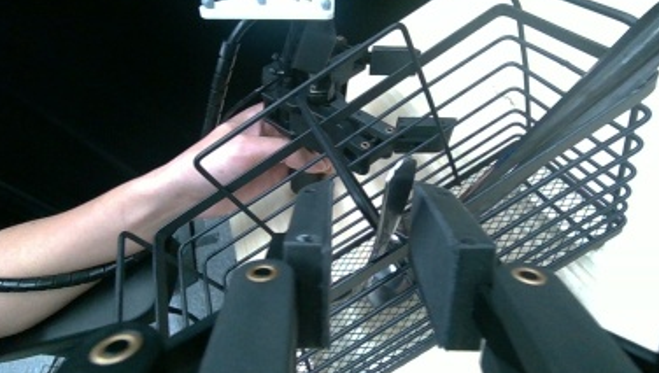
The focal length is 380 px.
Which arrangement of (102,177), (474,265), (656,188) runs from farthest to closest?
(102,177)
(656,188)
(474,265)

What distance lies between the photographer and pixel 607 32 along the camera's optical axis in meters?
0.294

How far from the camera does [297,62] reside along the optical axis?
0.765 feet

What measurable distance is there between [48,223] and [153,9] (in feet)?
2.437

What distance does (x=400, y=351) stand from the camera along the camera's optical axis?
0.208 metres

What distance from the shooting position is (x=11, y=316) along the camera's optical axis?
31.0 cm

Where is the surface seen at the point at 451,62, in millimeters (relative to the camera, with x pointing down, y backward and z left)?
(-117, -354, -114)

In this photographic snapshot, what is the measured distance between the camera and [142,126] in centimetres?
109.9

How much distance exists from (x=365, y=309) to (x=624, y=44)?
0.659 ft

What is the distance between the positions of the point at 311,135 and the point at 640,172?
0.667 ft

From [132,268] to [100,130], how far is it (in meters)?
0.920

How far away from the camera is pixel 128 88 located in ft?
3.303

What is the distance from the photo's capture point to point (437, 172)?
0.289 m

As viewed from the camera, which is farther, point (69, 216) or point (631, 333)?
point (69, 216)

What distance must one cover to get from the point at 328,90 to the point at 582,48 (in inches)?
5.46

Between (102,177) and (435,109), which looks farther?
(102,177)

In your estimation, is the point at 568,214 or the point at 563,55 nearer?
the point at 568,214

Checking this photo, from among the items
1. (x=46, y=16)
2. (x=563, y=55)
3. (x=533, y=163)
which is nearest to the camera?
(x=533, y=163)

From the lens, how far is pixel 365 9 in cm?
97.8

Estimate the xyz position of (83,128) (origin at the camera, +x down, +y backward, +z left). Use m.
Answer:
(-0.161, -1.063, 0.685)

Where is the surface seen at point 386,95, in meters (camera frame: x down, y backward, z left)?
(-0.088, -0.366, -0.055)

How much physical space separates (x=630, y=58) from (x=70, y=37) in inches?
42.56

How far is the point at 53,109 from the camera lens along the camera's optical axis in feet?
3.287
